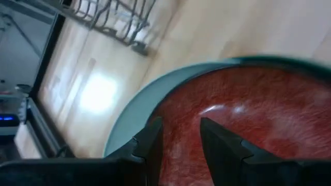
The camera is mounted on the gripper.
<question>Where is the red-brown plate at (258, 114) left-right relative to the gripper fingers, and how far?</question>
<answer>Right 77 mm.</answer>
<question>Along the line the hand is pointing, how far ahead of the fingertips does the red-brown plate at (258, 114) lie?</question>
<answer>46 mm.</answer>
